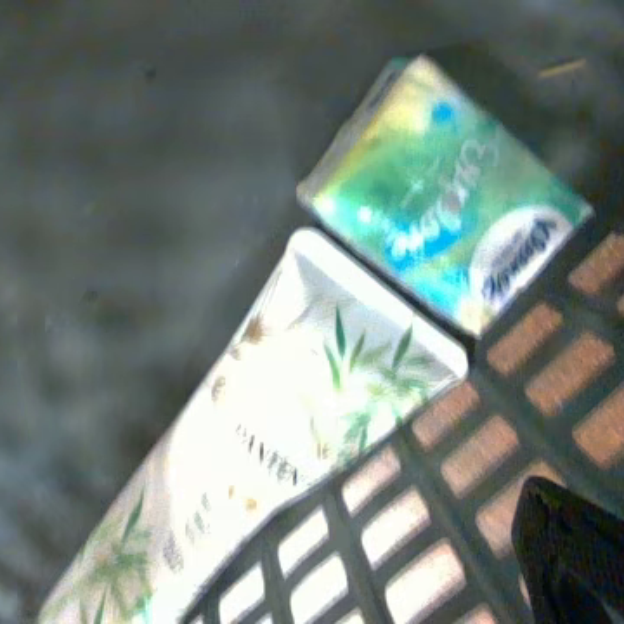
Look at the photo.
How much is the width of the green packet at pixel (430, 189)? The breadth of the green packet at pixel (430, 189) is about 0.053 m.
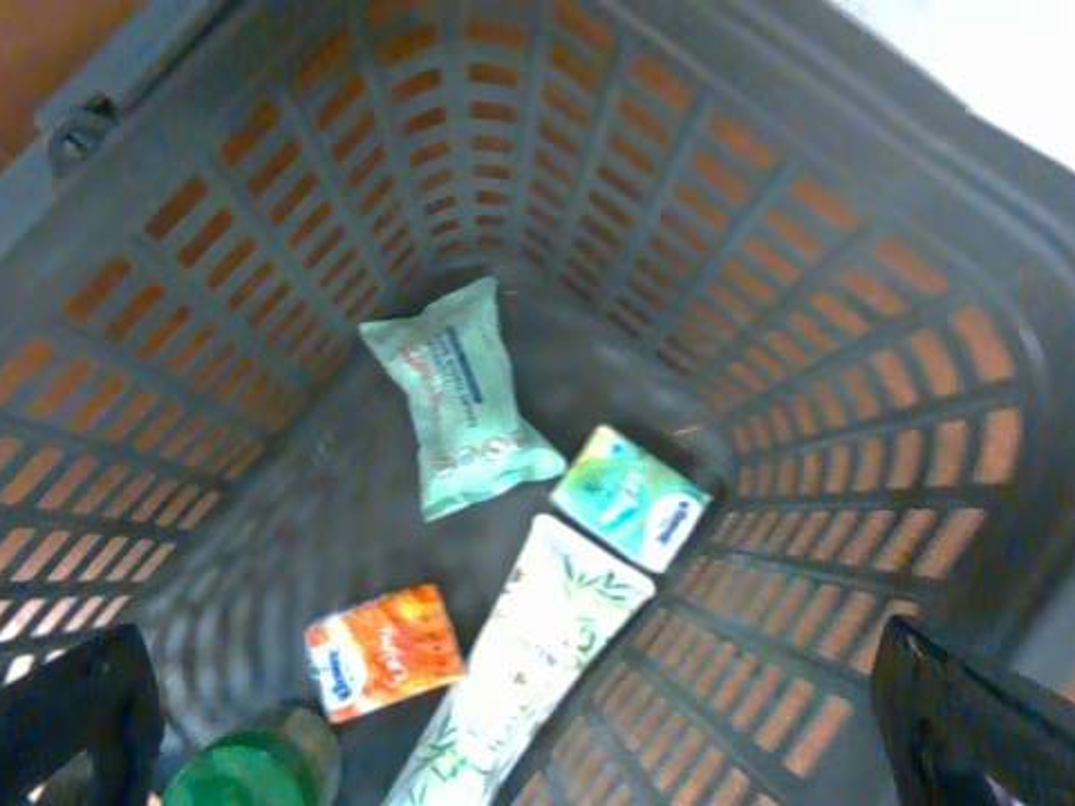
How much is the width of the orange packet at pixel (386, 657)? The breadth of the orange packet at pixel (386, 657) is about 0.053 m.
